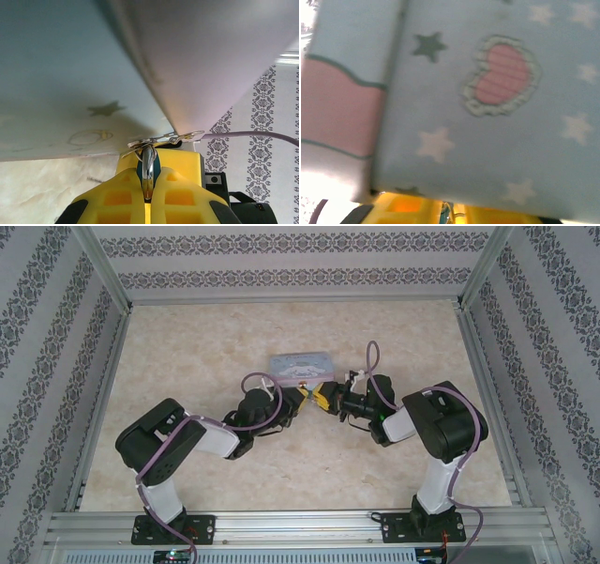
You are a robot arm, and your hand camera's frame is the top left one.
- What's the range from the camera to the padlock at (148, 170)? Answer in a sentence.
- Its depth is about 7.9 centimetres.
- Tell me the distance from the camera to the spot at (80, 198). Tell me briefly.
- 6.4 centimetres or so.
- How far off is the spot at (233, 180) from whoever took this picture? Tell me briefly.
- 60.8 centimetres from the camera.
- how far apart the spot at (233, 180) and the padlock at (148, 170)
Tell me briefly.
- Looks like 63.6 centimetres.
- Quick check: how far is the spot at (80, 198) from the spot at (213, 171)? Tell me briefly.
- Straight line: 64.2 centimetres.
- Find the distance between the spot at (284, 74) and the camera. Tell me briefly.
- Depth: 66.2 centimetres.
- Estimate the distance from the camera to the spot at (213, 171). Tell me briefly.
- 62.9 centimetres.
